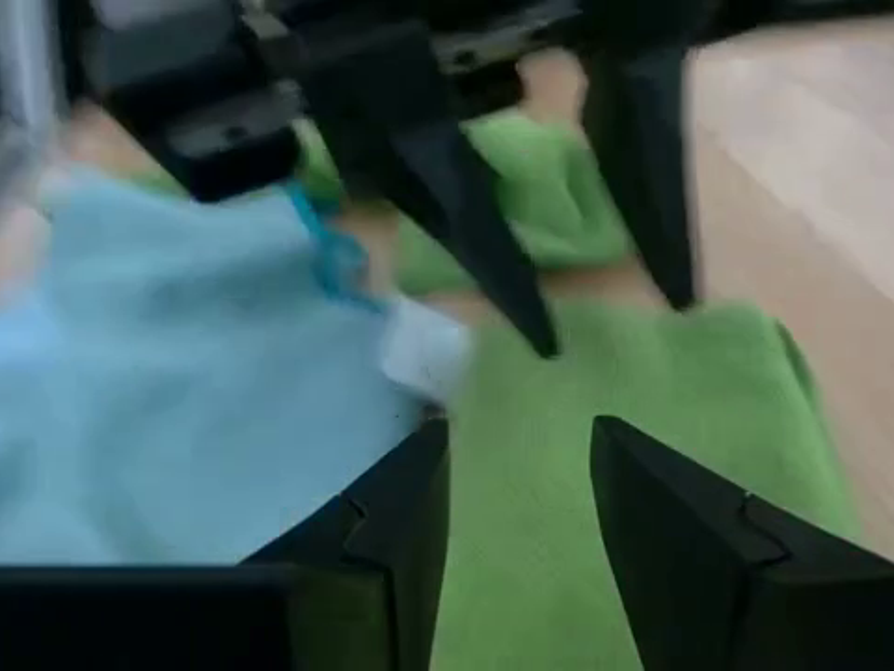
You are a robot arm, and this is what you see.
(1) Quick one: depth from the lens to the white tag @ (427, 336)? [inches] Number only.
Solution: 8.4
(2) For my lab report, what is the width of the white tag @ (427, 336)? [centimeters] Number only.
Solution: 3.0
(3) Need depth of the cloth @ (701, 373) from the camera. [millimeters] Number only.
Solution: 195
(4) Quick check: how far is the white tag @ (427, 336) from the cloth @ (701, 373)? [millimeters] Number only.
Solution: 93
